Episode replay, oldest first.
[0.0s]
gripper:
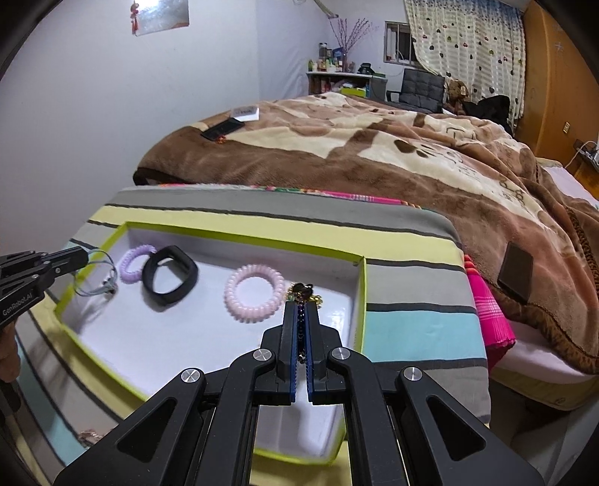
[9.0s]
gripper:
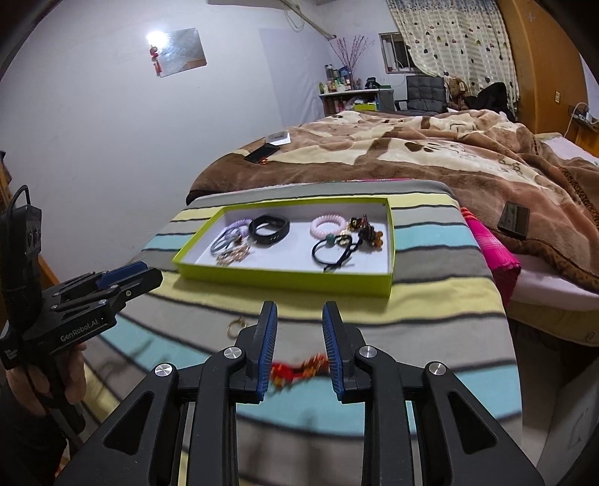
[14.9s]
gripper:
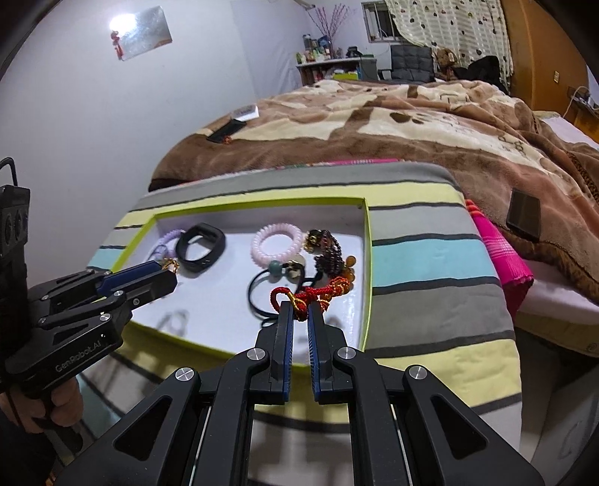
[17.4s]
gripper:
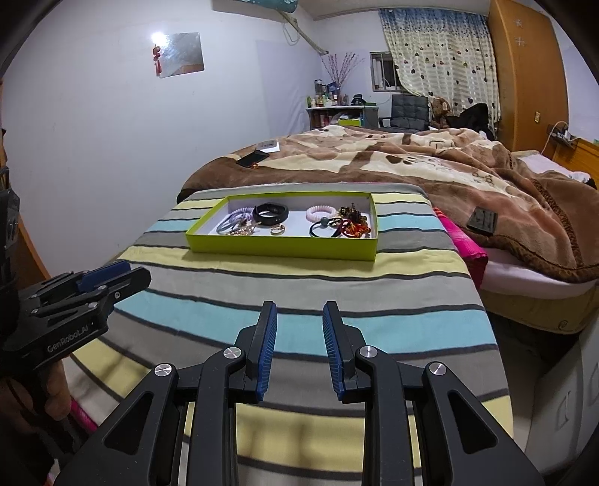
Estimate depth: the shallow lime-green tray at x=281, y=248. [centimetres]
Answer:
29.6 cm.
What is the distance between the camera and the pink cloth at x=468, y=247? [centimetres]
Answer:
38.9 cm.
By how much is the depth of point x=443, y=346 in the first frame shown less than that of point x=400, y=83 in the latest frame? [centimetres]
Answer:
177.0 cm.
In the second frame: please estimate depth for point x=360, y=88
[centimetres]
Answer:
216.0 cm.
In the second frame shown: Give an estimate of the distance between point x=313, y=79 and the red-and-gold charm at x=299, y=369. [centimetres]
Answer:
275.7 cm.
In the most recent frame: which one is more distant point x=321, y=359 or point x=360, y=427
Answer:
Point x=321, y=359.
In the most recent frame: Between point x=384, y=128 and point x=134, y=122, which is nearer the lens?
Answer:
Point x=134, y=122.
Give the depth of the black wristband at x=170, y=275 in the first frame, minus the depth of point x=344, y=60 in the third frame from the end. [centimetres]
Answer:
-181.3 cm.
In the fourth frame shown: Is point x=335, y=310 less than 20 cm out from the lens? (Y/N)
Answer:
Y.
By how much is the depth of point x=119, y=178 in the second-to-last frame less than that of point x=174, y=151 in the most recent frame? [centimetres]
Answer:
30.4 cm.
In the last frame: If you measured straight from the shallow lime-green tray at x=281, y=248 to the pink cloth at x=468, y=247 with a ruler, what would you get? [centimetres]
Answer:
39.2 cm.
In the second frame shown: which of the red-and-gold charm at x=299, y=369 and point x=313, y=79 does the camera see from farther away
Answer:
Point x=313, y=79.
